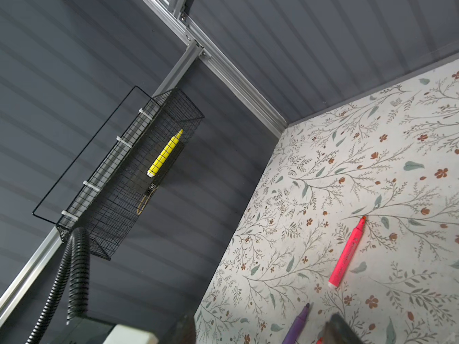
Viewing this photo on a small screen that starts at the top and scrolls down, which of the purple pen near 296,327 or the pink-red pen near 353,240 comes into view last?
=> the purple pen
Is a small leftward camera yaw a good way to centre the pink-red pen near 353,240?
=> no
